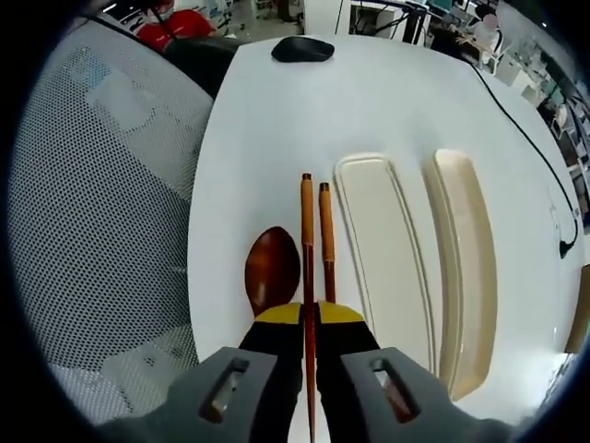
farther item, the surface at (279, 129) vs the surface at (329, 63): the surface at (329, 63)
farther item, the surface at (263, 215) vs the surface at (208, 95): the surface at (208, 95)
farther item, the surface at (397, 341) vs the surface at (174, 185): the surface at (174, 185)
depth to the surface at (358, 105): 192 millimeters
